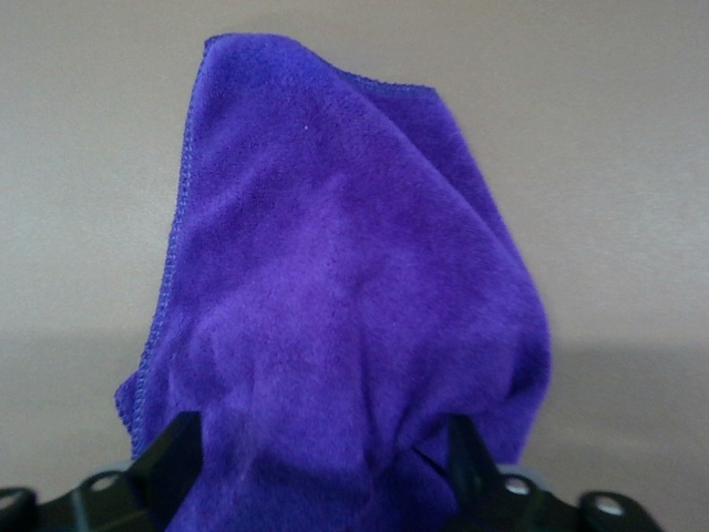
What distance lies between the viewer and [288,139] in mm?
177

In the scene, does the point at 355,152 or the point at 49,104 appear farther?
the point at 49,104

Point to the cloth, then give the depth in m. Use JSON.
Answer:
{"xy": [343, 310], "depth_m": 0.160}

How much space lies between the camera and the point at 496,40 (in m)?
0.18

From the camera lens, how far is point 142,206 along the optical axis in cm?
19.0

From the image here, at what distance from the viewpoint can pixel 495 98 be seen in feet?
0.58

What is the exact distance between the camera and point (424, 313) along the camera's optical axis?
6.28 inches

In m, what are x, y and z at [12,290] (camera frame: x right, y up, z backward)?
(-0.157, -0.011, -0.194)

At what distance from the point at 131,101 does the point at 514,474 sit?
0.21 meters

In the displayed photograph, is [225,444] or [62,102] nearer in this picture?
[225,444]

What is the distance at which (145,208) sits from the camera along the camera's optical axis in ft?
0.62

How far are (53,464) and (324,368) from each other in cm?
13.7

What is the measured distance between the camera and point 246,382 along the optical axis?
0.16m

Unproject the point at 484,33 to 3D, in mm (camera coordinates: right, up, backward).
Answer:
(53, 98, -178)

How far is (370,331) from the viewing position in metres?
0.16

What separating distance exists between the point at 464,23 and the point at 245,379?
17.0 cm

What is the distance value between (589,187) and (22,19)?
0.873 ft
